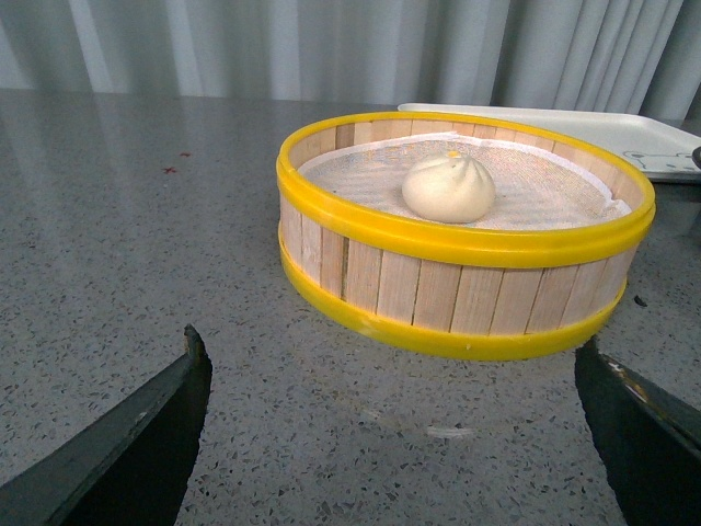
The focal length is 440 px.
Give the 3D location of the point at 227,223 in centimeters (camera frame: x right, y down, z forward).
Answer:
(-8.9, -3.4, 31.9)

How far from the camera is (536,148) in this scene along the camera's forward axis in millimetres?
336

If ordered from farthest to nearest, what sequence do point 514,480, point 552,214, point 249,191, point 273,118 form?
point 273,118
point 249,191
point 552,214
point 514,480

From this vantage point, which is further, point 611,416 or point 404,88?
point 404,88

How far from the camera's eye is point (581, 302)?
20.2 cm

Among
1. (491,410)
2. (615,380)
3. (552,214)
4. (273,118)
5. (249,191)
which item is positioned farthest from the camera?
(273,118)

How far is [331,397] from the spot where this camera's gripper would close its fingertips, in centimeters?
8.9

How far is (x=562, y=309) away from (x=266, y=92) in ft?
2.133

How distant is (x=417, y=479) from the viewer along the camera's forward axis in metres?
0.153

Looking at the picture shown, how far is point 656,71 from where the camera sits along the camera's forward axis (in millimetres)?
698

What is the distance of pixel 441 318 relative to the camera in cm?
19.6

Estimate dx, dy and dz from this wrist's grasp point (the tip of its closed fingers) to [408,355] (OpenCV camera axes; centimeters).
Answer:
(1.9, 1.9, 10.6)

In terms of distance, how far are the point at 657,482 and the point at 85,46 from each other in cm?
82.2

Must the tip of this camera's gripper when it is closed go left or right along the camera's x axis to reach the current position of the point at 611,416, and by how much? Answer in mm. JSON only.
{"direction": "right", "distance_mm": 43}

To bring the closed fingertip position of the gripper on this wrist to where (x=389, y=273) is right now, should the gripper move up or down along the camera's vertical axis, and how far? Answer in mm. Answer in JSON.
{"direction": "up", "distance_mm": 20}

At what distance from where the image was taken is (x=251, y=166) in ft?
1.404

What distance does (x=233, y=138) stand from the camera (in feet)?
1.663

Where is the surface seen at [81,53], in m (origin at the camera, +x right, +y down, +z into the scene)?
(-0.415, -0.335, 0.670)

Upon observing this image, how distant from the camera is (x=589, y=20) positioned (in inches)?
24.66

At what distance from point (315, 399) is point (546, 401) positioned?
0.323 ft

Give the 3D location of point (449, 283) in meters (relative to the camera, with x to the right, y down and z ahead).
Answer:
(0.042, 0.006, 0.186)

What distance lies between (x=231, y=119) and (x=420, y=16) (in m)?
0.324

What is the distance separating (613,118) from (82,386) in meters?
0.784

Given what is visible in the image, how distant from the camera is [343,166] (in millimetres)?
333

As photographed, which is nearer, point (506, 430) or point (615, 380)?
point (615, 380)

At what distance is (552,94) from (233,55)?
512mm
